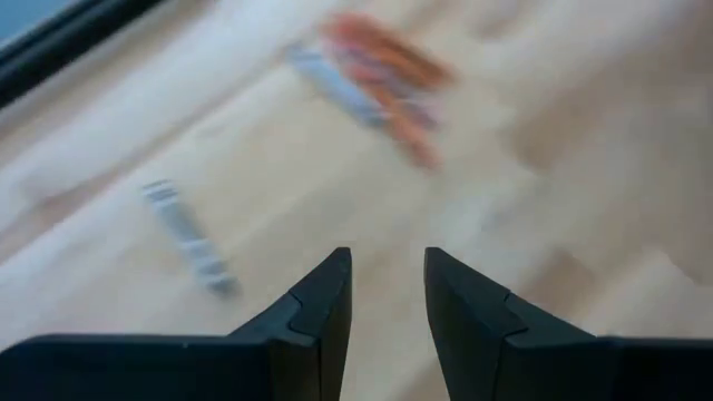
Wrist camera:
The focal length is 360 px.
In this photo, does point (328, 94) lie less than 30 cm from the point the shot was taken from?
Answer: yes
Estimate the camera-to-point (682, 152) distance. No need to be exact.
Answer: Point (682, 152) lies at roughly 26 cm from the camera.
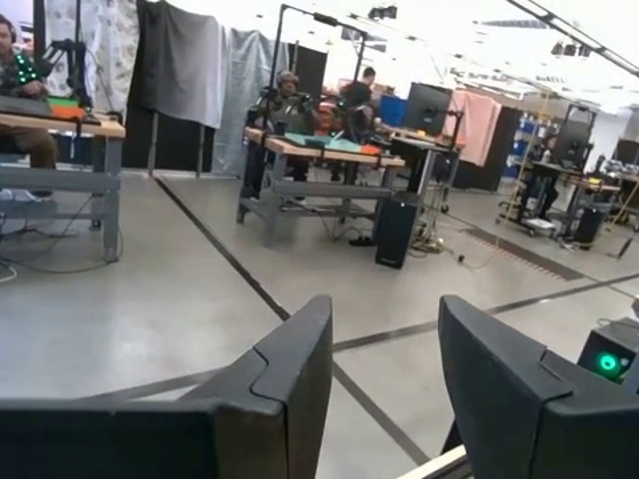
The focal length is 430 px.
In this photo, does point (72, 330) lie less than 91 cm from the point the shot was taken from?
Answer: no
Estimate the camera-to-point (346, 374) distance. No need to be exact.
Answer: Point (346, 374) lies at roughly 221 cm from the camera.
